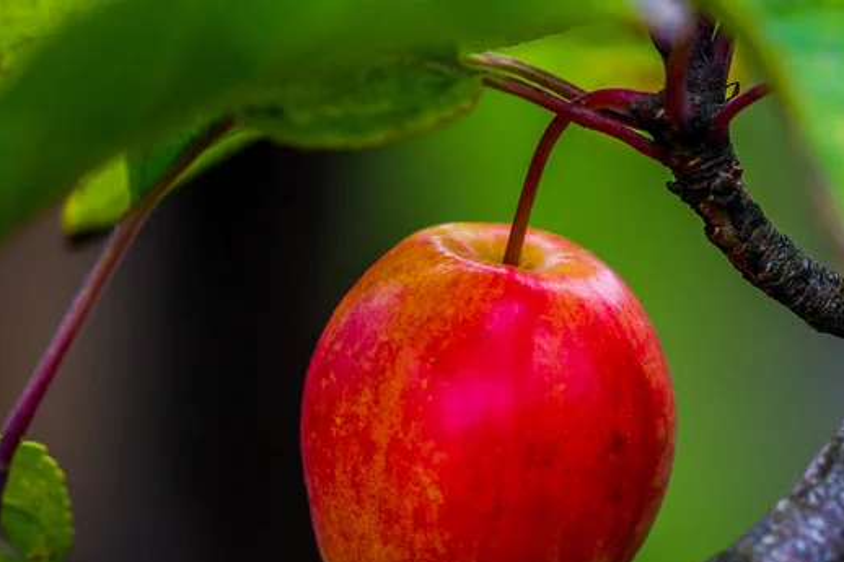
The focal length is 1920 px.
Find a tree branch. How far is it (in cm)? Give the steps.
Pixel: (735, 202)
Edges: (667, 92), (839, 336)
Apparent span = √((839 - 667)² + (336 - 92)²) = 299 px
Actual span ≈ 2.8 cm
Depth = focal length · actual span / apparent span = 1920 · 2.8 / 299 = 18.0 cm
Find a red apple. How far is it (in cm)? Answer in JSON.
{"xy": [484, 445], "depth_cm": 17.9}
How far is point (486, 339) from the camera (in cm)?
18.1
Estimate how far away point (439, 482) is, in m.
0.18
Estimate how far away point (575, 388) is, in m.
0.18
